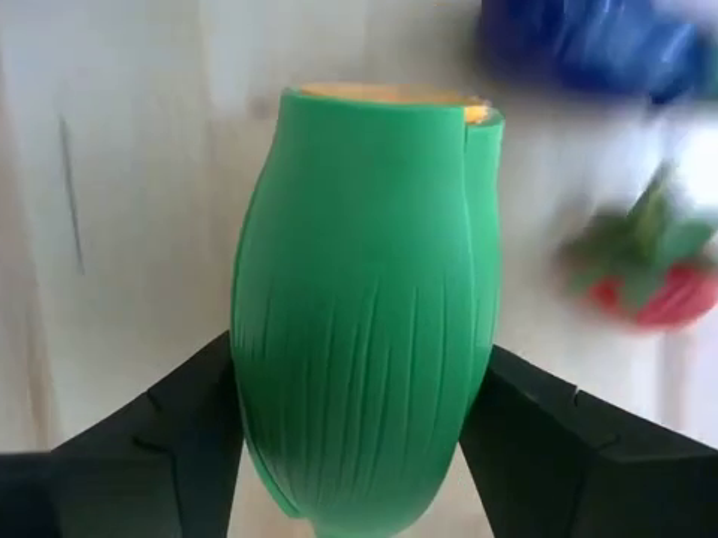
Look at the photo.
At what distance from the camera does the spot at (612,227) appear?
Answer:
Its depth is about 13.9 centimeters.
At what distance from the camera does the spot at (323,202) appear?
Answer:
Its depth is about 6.9 centimeters.
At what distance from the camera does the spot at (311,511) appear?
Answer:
Its depth is about 8.5 centimeters.
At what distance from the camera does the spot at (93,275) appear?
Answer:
Its depth is about 11.5 centimeters.
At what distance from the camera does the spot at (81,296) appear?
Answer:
Its depth is about 11.5 centimeters.
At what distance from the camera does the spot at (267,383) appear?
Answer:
Its depth is about 7.7 centimeters.
